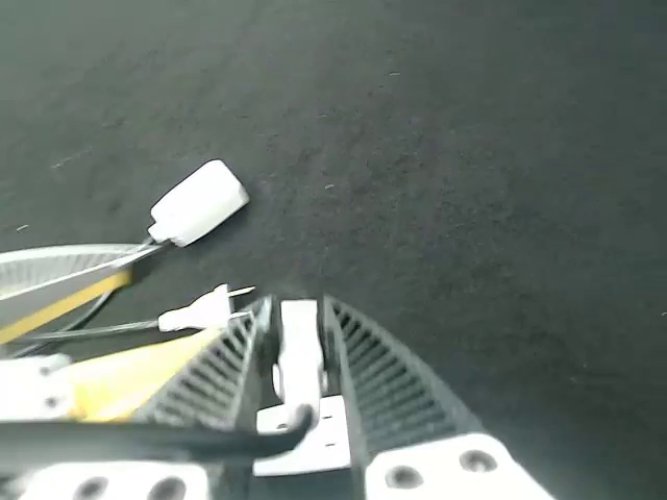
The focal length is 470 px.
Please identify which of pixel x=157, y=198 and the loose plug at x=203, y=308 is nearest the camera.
the loose plug at x=203, y=308
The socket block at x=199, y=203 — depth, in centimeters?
28.9 cm
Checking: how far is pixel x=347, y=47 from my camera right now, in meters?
0.338 m
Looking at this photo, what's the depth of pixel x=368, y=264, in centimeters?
27.1 cm
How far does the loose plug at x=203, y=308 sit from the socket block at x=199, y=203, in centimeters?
6.5 cm
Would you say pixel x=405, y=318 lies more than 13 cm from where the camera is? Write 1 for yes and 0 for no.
1
